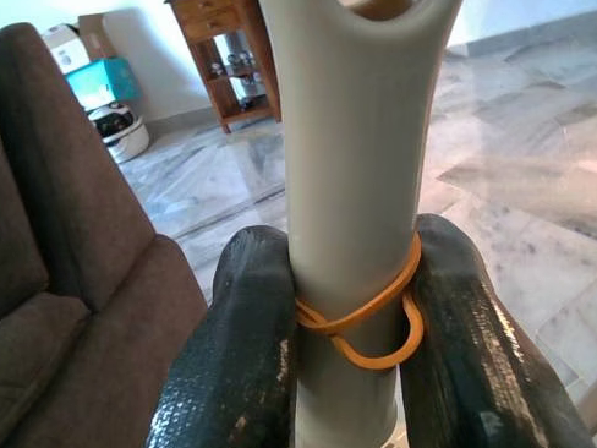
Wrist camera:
<question>what depth is point (268, 295) at</question>
<answer>6.8 cm</answer>
<question>Where along the depth axis is point (527, 261), counting from the camera?</question>
<answer>115.3 cm</answer>
<question>what depth is point (425, 27) at</question>
<answer>6.0 cm</answer>
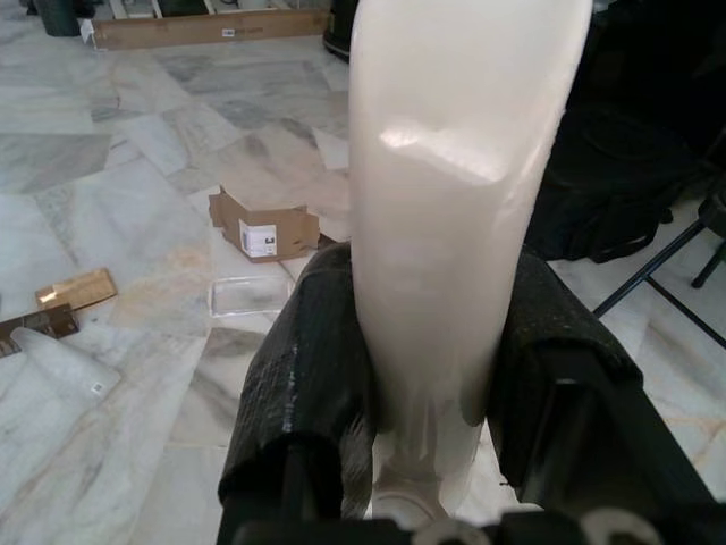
<question>what depth is point (707, 450) at</question>
<answer>89.5 cm</answer>
<question>Where along the depth axis is point (102, 494), counting from the camera?</question>
<answer>72.3 cm</answer>
<question>what depth is point (23, 258) at</question>
<answer>102.6 cm</answer>
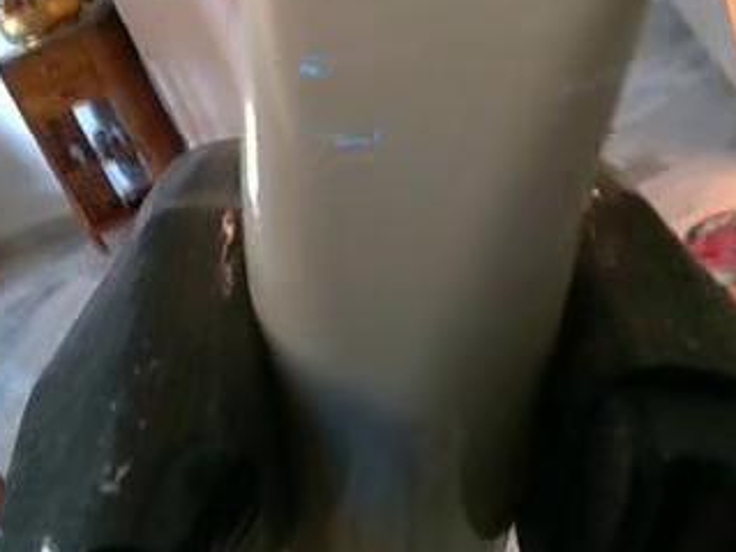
<question>what depth is point (326, 444) at</question>
<answer>6.9 cm</answer>
<question>Where along the depth axis is point (268, 354), counting from the camera?</question>
<answer>6.6 cm</answer>
<question>what depth is point (455, 532) at</question>
<answer>7.5 cm</answer>
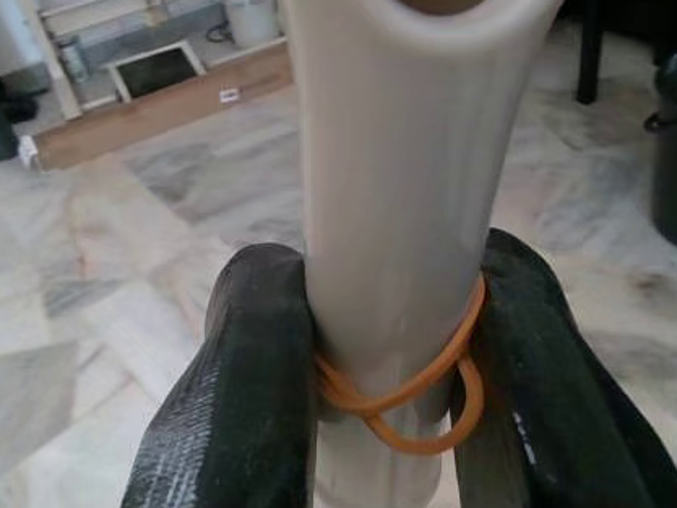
<question>what depth is point (174, 414) at</question>
<answer>6.2 cm</answer>
<question>Where along the depth axis is point (336, 263), counting from the camera?</question>
<answer>7.1 cm</answer>
<question>what depth is point (280, 291) at</question>
<answer>7.5 cm</answer>
